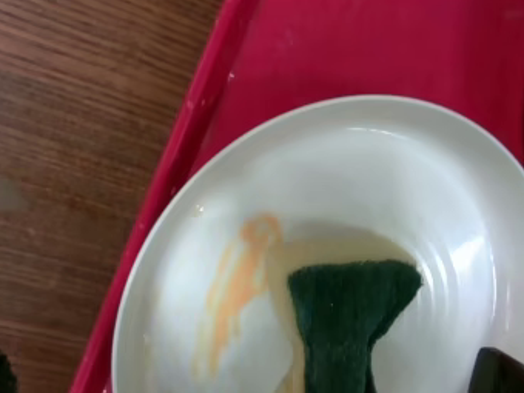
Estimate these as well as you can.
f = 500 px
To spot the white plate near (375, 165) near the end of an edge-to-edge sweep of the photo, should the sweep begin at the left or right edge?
left
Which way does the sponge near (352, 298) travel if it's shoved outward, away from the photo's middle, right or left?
right
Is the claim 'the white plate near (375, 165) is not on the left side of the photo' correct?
yes
